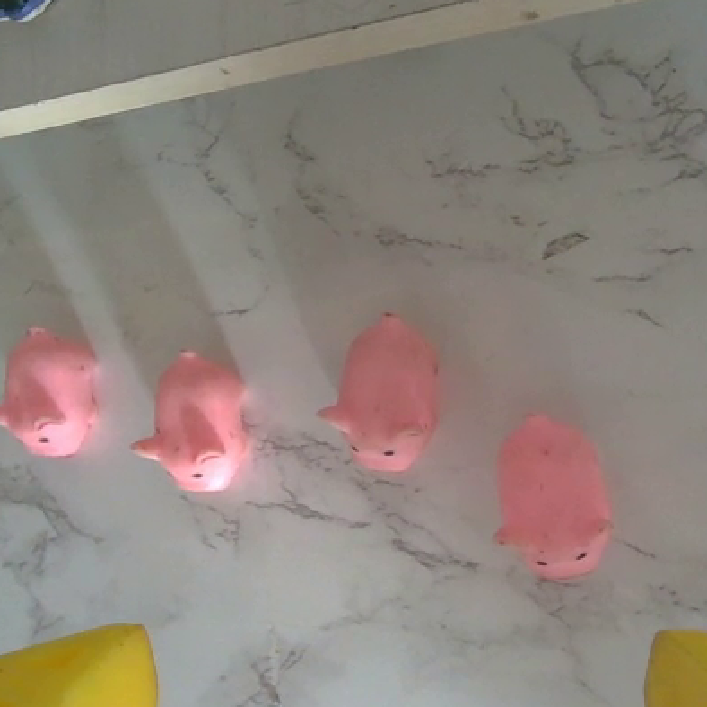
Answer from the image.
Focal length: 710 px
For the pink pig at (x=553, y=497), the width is 3 cm.
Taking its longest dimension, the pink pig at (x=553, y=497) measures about 4 cm.
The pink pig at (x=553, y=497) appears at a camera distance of 20 cm.
